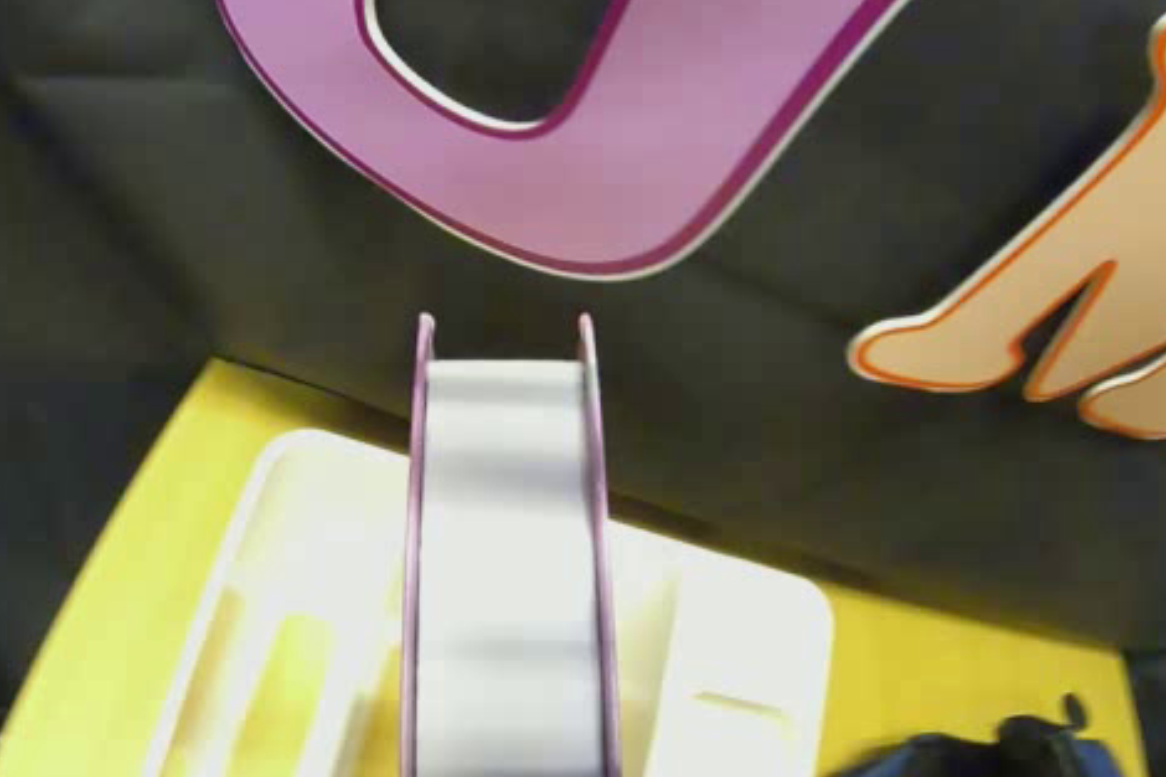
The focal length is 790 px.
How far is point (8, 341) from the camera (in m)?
0.435
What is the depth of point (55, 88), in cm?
28.5
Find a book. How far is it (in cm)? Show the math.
Pixel: (517, 755)
Edge pixels: (401, 757), (619, 749)
Span in the image = sqrt((619 - 401)**2 + (757 - 749)**2) = 218 px
Physical span ~ 3.3 cm
Depth = focal length * physical span / span in the image = 790 * 3.3 / 218 = 12.0 cm
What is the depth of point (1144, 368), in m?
0.357
